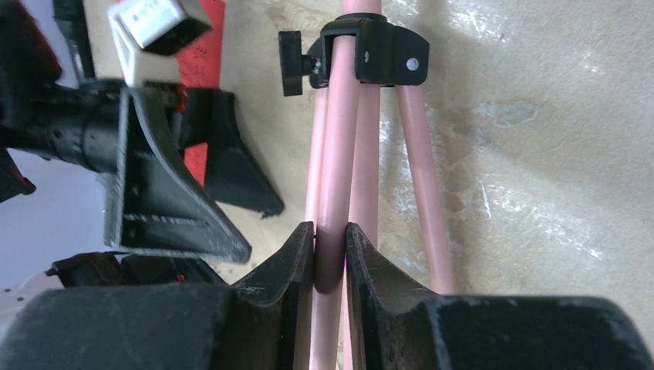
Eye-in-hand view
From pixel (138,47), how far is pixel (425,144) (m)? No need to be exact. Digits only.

0.19

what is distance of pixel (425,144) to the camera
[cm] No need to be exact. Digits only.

18

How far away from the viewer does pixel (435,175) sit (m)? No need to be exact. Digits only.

0.19

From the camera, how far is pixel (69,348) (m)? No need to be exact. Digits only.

0.03

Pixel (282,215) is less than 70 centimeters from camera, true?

Yes

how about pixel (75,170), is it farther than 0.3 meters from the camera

Yes

